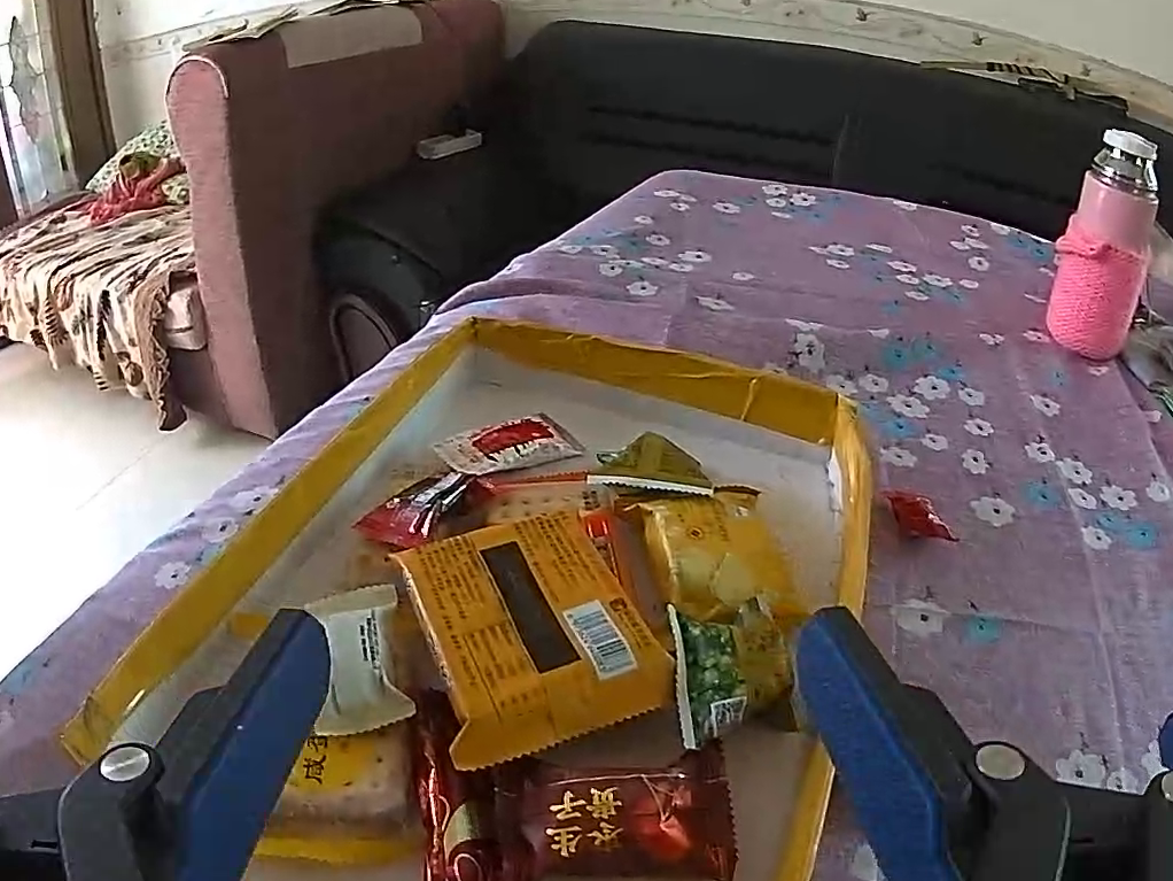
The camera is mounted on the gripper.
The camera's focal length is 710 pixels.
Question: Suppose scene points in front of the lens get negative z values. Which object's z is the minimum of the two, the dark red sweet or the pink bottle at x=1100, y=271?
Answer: The pink bottle

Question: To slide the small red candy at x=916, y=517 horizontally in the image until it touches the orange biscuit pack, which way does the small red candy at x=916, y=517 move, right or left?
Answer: Left

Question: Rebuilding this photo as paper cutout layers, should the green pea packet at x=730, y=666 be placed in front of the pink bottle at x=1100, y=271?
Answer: Yes

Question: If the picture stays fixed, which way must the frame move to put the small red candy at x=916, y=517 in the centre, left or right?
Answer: Right

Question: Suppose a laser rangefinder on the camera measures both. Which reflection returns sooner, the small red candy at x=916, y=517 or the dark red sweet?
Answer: The dark red sweet

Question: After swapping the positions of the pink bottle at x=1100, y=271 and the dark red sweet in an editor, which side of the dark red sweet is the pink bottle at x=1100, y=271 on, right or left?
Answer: Left

